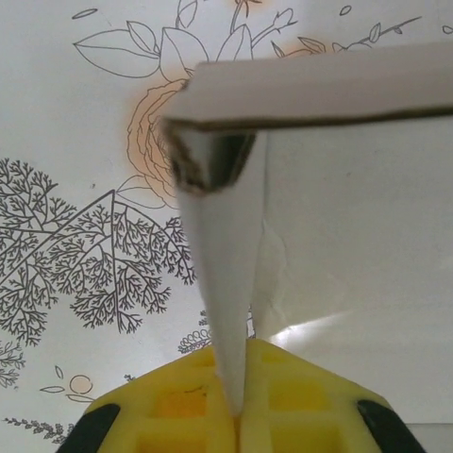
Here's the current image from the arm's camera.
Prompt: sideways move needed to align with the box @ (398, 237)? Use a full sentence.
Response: The TCP must translate sideways to align with the box @ (398, 237), by 5.3 cm right.

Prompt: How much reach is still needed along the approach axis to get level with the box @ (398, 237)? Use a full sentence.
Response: The remaining forward travel before the fingers are even with the box @ (398, 237) is 3.8 cm.

